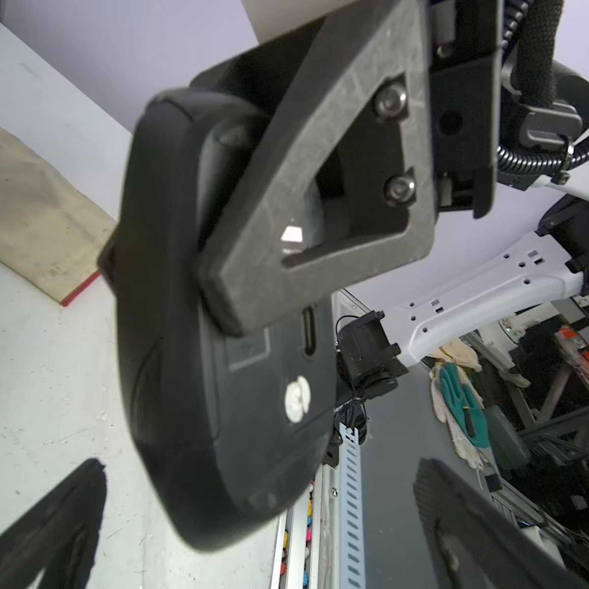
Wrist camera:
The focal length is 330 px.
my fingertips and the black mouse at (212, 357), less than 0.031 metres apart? No.
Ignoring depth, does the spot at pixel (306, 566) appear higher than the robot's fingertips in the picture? No.
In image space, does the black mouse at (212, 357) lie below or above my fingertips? Above.
